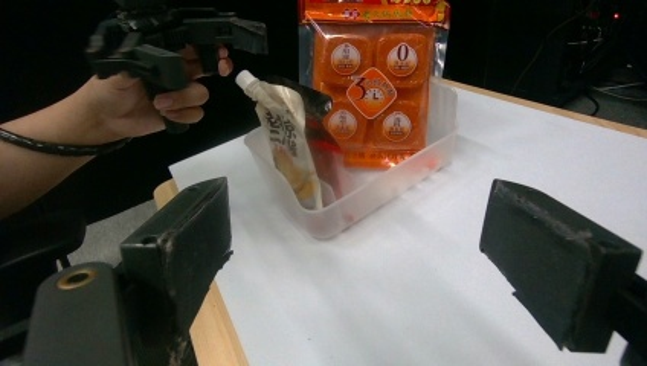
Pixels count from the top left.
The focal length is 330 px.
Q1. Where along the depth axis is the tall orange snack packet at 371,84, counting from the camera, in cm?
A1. Roughly 40.7 cm.

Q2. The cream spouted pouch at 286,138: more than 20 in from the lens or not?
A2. No.

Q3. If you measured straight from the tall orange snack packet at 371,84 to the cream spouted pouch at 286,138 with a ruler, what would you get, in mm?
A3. Roughly 147 mm.

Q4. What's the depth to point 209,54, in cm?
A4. Roughly 31.4 cm.

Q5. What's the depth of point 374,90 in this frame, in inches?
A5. Roughly 16.1 in.

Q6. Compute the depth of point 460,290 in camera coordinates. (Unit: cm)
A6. Roughly 28.4 cm.

